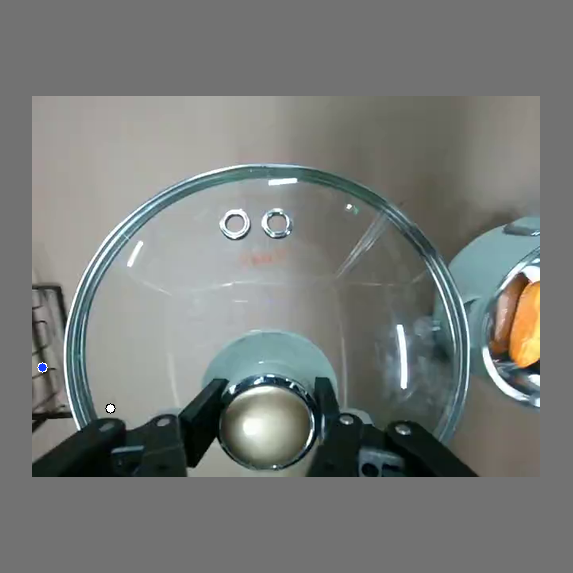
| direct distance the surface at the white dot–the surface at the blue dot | 43.2 cm |
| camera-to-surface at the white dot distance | 19.4 cm |
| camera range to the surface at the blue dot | 50.6 cm |
